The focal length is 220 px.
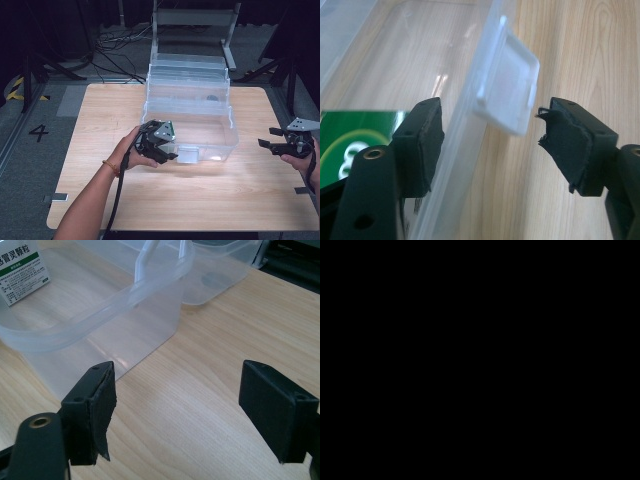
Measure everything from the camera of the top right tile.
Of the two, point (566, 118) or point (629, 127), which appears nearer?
point (566, 118)

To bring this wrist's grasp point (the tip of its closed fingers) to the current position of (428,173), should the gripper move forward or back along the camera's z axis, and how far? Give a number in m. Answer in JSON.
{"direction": "back", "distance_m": 0.026}

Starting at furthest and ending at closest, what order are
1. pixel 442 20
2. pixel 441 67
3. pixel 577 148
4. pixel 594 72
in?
1. pixel 442 20
2. pixel 441 67
3. pixel 594 72
4. pixel 577 148

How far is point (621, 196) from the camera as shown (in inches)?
2.76

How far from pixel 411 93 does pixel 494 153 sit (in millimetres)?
117

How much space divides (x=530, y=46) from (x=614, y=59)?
0.295 feet

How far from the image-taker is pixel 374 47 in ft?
0.92

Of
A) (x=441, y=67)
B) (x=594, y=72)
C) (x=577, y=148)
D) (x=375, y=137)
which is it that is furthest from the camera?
(x=441, y=67)

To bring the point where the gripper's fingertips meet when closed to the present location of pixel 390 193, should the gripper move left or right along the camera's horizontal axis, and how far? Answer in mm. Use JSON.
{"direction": "left", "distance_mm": 28}

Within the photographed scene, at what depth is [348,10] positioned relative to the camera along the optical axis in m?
0.32

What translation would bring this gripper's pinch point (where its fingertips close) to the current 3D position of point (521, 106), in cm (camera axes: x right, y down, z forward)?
(2.4, -0.5, 4.5)

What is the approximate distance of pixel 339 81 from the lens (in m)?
0.27

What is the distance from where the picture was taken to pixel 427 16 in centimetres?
28.9

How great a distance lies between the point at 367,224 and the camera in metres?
0.05

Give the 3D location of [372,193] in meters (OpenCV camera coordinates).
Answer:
(-0.028, 0.019, 0.056)

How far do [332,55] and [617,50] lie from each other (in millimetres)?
347

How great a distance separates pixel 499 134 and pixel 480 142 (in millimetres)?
20

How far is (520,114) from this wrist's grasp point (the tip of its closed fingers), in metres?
0.05

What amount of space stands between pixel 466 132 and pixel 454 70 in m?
0.08

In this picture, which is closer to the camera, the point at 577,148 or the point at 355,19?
the point at 577,148

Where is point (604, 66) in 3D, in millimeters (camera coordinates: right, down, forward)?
(132, -57, 228)

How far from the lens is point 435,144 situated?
0.295 feet

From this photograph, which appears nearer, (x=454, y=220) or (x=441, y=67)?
(x=454, y=220)

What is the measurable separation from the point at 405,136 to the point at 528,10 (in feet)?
0.85

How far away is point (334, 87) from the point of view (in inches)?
10.37

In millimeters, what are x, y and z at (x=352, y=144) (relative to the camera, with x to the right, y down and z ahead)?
(-83, 16, 140)

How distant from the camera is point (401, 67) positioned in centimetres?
26.2
